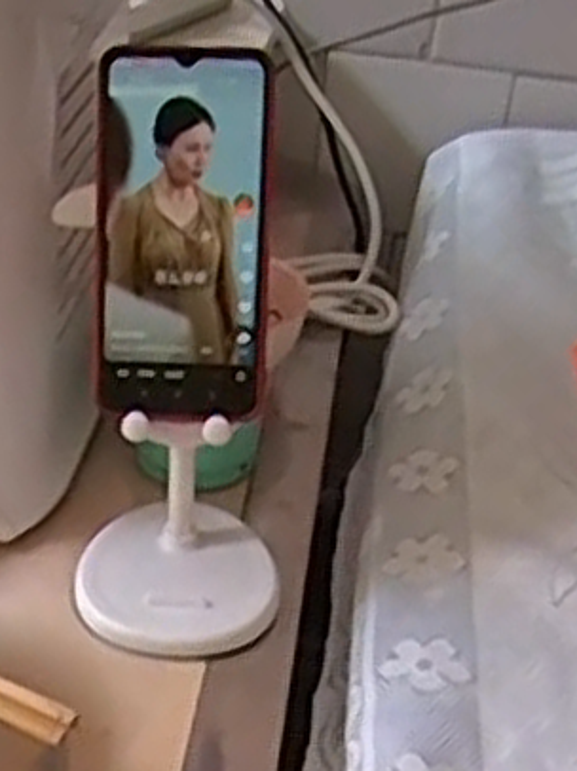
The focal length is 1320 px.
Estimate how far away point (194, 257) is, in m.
0.572
